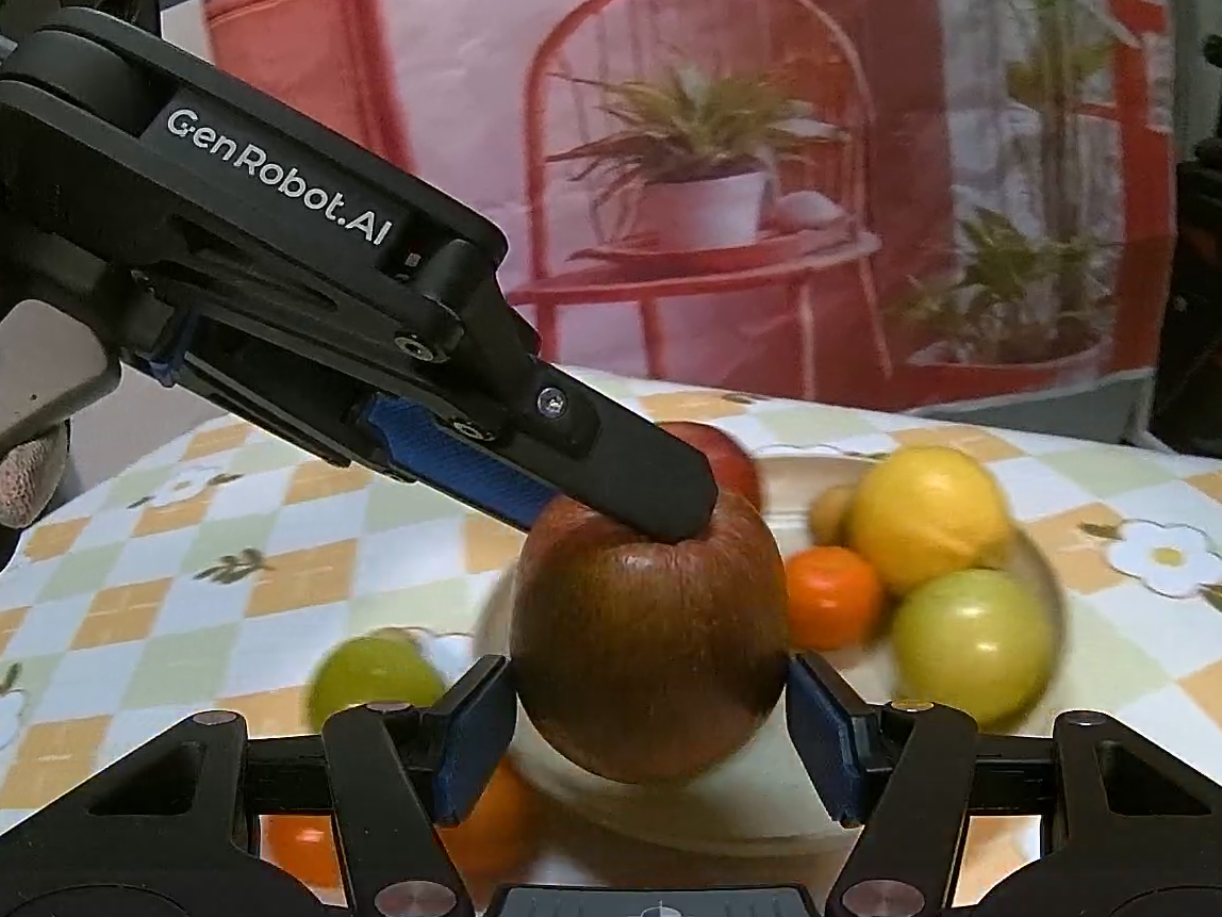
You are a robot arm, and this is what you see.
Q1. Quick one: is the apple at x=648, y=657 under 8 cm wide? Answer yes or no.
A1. yes

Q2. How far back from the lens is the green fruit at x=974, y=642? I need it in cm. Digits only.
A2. 20.6

